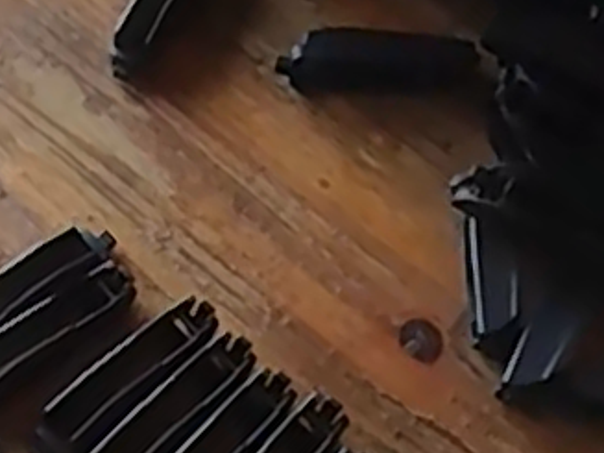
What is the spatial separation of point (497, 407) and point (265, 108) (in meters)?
0.143

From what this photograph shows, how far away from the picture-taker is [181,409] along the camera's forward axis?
34.0 cm

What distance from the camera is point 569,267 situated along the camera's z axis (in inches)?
14.94

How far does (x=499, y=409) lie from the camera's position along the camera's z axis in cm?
37.1

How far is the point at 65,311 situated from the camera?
348 mm

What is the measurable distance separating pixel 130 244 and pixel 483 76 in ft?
0.501

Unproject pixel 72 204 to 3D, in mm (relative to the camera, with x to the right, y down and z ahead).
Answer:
(-84, -8, 386)

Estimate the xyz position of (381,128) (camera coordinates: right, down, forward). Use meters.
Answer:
(0.030, -0.038, 0.422)

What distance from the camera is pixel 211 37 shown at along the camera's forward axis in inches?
17.10

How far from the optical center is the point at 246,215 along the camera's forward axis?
396 mm

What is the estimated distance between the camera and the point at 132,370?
1.130 feet

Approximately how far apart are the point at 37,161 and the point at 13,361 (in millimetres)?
91

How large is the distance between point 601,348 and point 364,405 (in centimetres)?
7.8

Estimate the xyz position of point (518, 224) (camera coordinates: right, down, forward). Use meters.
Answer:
(0.074, 0.000, 0.386)

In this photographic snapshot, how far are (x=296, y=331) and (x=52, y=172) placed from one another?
0.110 m

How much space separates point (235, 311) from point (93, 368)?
58mm

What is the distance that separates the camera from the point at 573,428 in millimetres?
370

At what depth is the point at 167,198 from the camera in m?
0.394
